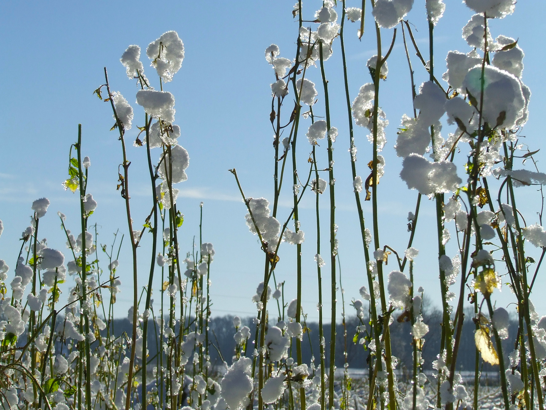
[INFO] sensor-to-snow clump on stem at (166, 54) distance: 96.7 cm
[INFO] sensor-to-pixel (272, 240) distance: 92.5 cm
[INFO] sensor-to-green plant stem at (358, 205) distance: 87.3 cm
[INFO] sensor-to-pixel (122, 118) distance: 99.1 cm
[INFO] sensor-to-pixel (495, 108) distance: 63.1 cm
[INFO] sensor-to-pixel (389, 20) distance: 75.6 cm
